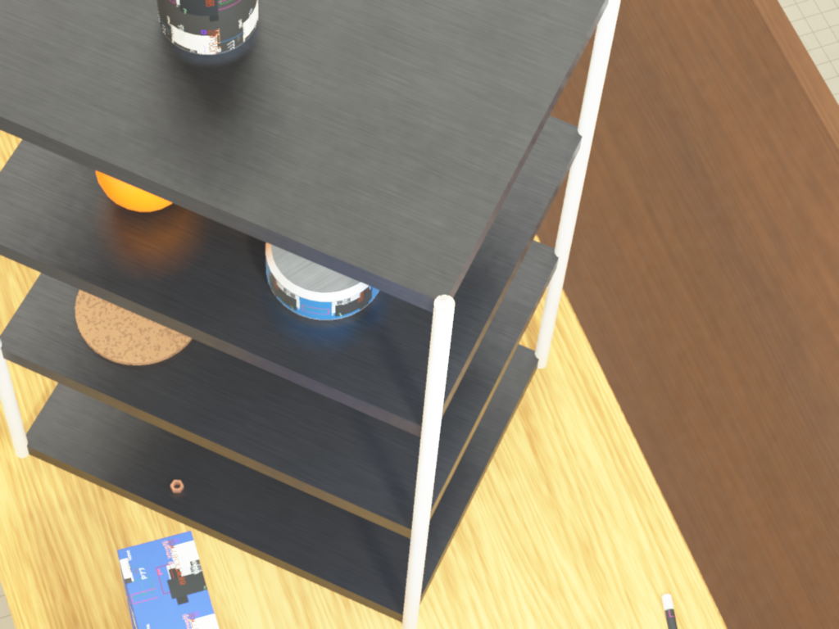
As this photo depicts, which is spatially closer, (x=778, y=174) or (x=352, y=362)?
(x=352, y=362)

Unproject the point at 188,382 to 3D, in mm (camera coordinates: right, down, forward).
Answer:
(-183, 53, 1682)

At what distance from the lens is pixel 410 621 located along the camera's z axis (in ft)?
5.802

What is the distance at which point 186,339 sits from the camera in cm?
169.6

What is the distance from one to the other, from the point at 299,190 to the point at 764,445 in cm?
85.4

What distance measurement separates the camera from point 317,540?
5.944 ft

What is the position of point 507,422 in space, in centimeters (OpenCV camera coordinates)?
(7.8, 9.5, 187.5)

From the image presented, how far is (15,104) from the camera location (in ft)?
4.524

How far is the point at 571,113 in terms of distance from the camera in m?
2.333

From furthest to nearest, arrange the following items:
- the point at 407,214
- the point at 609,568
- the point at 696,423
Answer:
the point at 696,423 > the point at 609,568 > the point at 407,214

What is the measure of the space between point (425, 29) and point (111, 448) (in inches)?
23.19

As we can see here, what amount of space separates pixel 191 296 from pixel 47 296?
24.0 centimetres

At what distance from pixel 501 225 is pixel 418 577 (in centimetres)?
31.0

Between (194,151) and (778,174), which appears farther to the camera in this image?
(778,174)

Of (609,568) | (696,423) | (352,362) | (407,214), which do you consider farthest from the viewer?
(696,423)

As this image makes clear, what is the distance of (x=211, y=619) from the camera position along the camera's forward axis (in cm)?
155.1

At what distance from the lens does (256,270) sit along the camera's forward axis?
1.530 m

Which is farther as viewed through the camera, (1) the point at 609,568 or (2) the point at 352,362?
(1) the point at 609,568

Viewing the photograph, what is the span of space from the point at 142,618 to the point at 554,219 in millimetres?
1084

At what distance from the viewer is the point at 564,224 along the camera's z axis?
1.711 m

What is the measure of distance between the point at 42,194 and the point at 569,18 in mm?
412

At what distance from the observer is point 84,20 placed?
4.642 ft

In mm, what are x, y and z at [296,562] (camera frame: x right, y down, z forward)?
(-104, 210, 1801)
